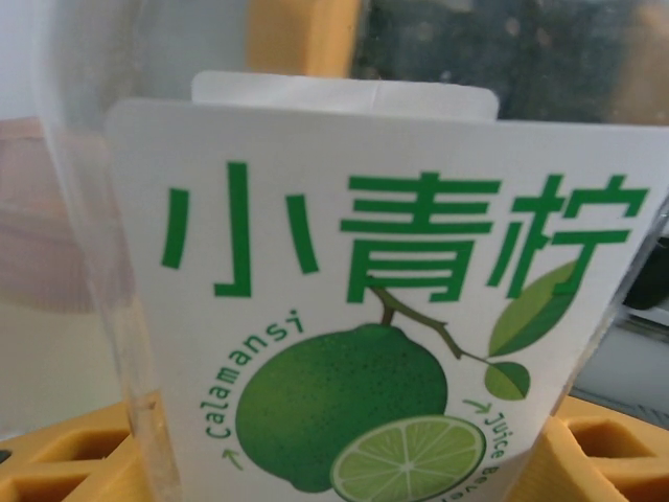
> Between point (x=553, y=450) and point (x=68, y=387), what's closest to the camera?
point (x=553, y=450)
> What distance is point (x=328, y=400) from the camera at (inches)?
approx. 2.2 inches
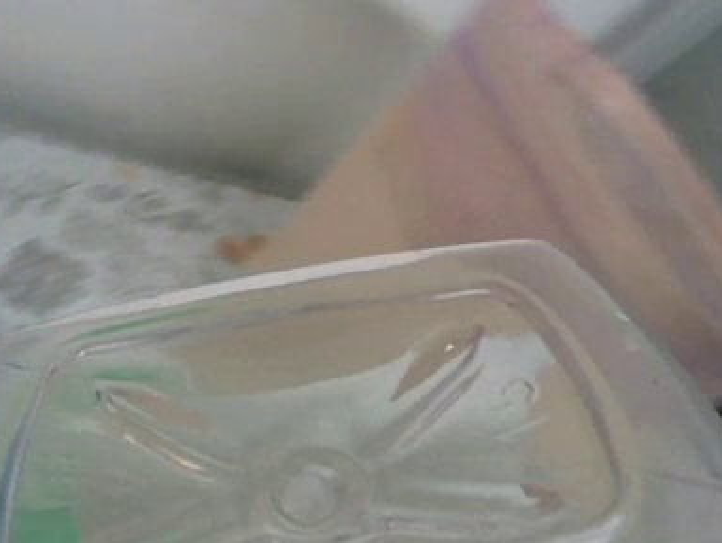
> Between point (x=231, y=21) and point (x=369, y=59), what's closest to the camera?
point (x=231, y=21)
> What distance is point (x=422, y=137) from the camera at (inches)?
approx. 16.0 inches
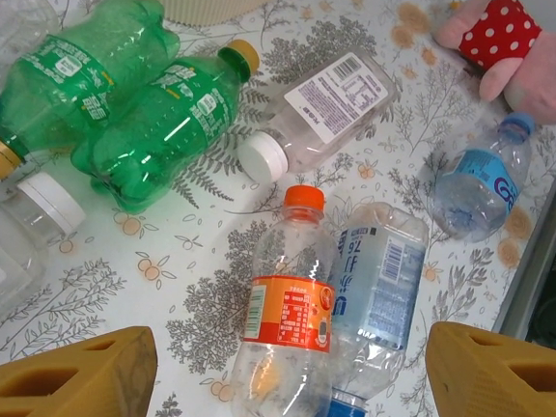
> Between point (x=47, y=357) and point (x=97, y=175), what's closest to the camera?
point (x=47, y=357)
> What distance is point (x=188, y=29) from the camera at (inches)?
approx. 13.4 inches
